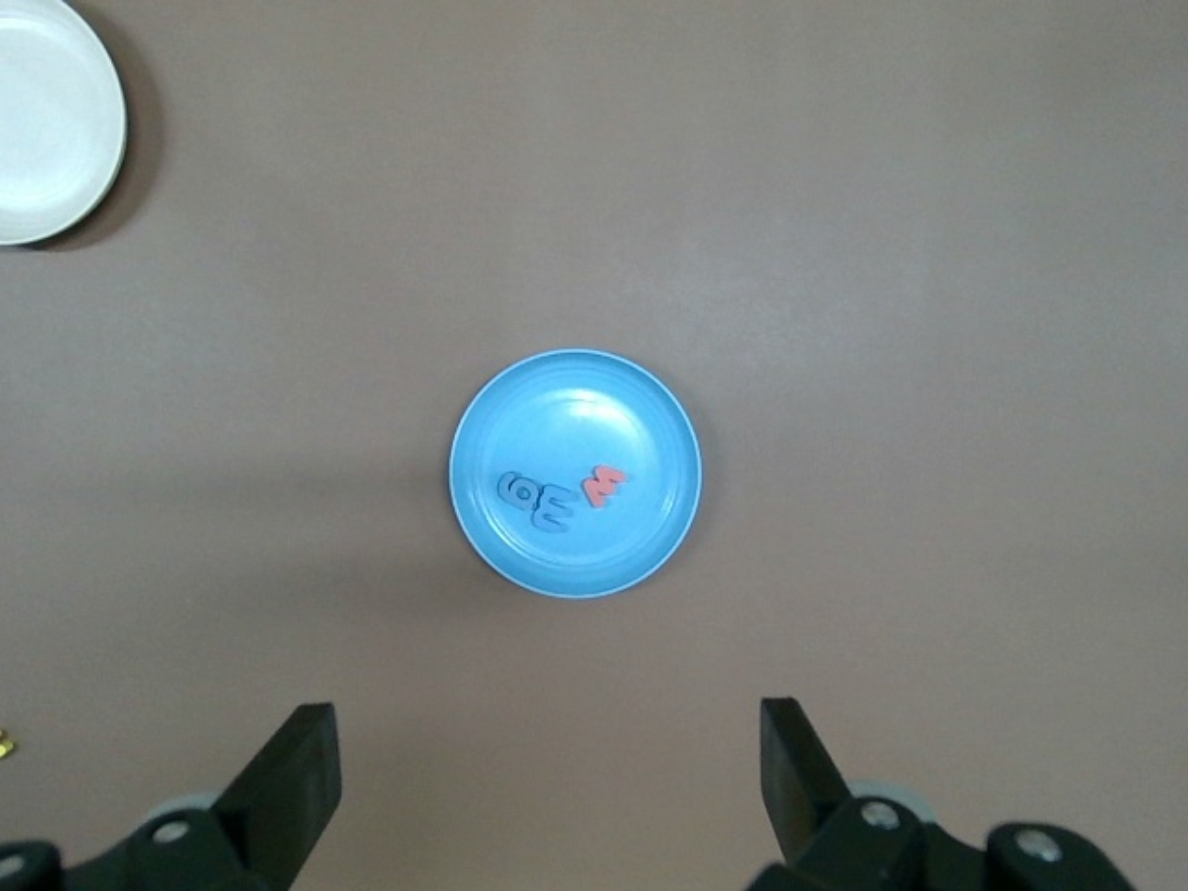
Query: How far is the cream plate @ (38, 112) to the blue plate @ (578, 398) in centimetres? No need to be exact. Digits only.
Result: 48
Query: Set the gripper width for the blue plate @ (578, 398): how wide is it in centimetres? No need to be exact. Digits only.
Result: 20
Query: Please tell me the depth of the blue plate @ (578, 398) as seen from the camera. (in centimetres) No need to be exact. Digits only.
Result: 57
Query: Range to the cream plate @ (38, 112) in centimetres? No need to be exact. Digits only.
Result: 56
